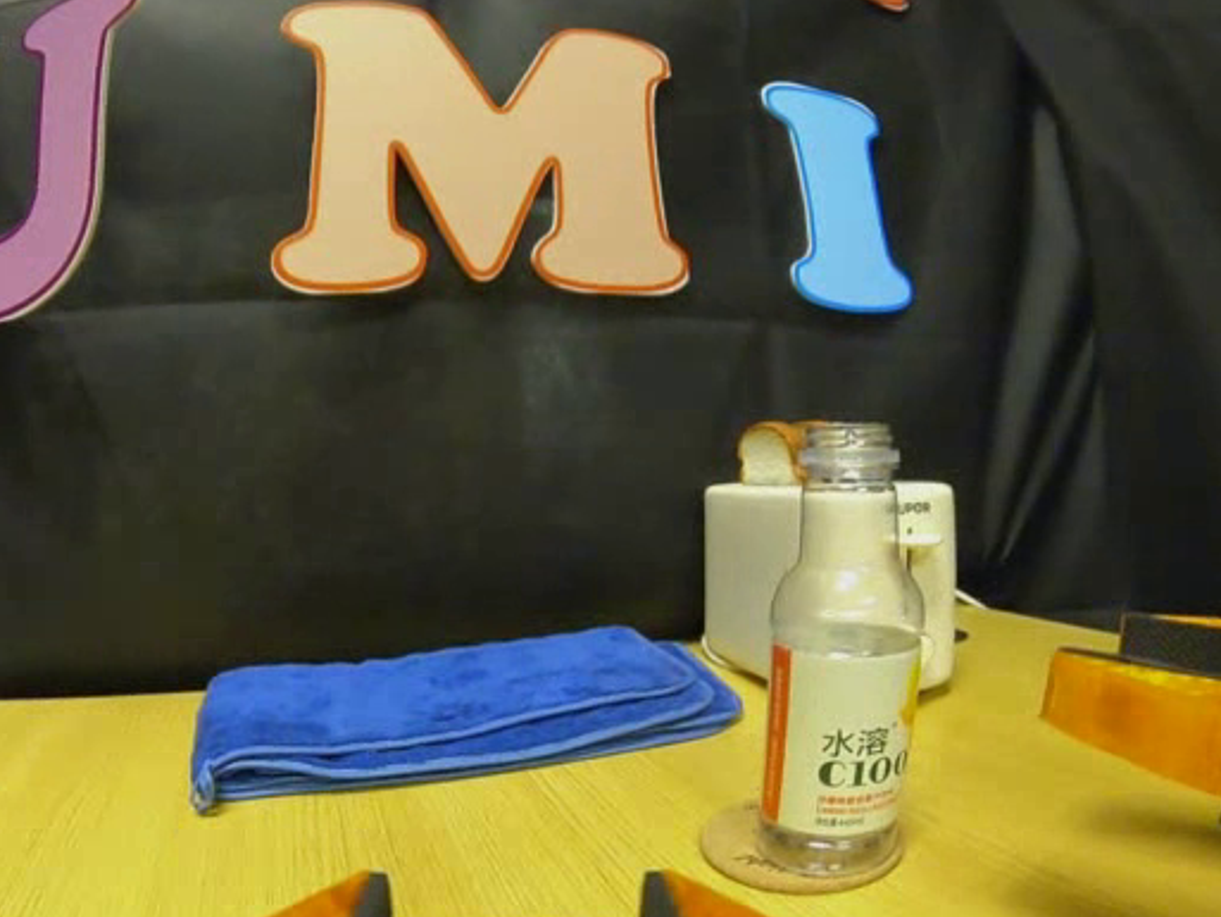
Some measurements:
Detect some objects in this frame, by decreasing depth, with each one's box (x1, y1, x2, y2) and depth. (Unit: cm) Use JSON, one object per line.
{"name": "colorful decorative letter", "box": [762, 81, 912, 314], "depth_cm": 62.0}
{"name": "white toaster", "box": [705, 481, 957, 693], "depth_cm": 53.6}
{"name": "bread slice", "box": [738, 422, 807, 486], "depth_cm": 52.1}
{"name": "colorful decorative letter", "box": [271, 2, 688, 295], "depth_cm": 49.7}
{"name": "blue towel", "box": [193, 626, 740, 812], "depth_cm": 46.7}
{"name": "round coaster", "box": [700, 803, 902, 893], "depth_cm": 29.7}
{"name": "clear bottle", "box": [757, 422, 923, 877], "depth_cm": 24.0}

